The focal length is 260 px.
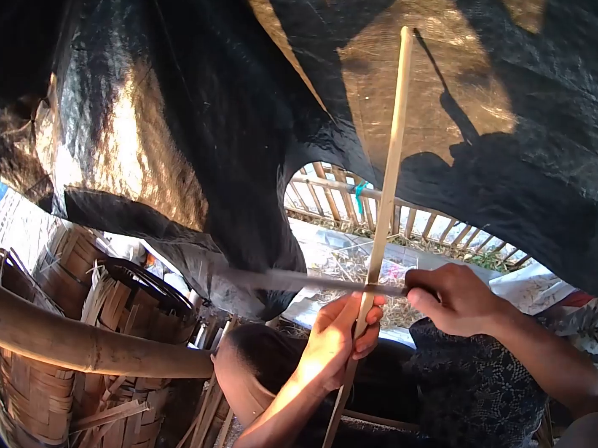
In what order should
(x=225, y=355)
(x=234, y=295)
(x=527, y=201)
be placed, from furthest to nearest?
(x=234, y=295) → (x=527, y=201) → (x=225, y=355)

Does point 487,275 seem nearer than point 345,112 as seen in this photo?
No

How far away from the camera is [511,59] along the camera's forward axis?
239mm

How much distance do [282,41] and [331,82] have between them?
13.3 centimetres

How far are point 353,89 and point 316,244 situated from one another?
3.280 ft

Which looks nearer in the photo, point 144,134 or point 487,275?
point 144,134

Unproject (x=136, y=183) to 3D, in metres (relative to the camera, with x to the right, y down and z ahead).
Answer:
(-0.303, -0.072, 0.406)

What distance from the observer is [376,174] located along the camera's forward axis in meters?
0.77

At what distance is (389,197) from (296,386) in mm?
227

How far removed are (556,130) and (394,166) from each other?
1.299ft

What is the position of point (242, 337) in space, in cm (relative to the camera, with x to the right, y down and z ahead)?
(-7.6, 14.5, 30.5)

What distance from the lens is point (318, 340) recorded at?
23.9 centimetres

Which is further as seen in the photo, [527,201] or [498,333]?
[527,201]

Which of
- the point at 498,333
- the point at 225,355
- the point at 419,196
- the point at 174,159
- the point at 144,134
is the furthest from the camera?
the point at 419,196

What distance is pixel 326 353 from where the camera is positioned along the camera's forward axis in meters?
0.23

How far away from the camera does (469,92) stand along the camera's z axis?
362mm

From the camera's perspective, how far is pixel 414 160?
1.968ft

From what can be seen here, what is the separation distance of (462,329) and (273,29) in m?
0.54

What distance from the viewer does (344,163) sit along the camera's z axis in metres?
0.92

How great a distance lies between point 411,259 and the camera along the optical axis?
115.3cm

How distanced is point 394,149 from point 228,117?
1.256 ft

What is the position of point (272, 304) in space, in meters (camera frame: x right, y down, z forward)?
(-0.093, 0.267, 0.834)

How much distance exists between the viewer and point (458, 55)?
0.30 m
